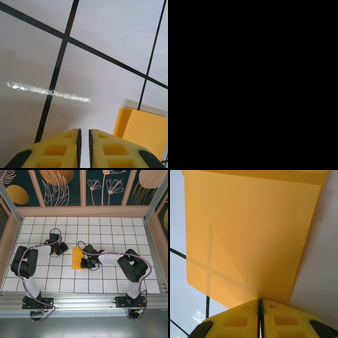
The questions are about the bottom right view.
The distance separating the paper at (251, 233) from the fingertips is 4.9 cm.
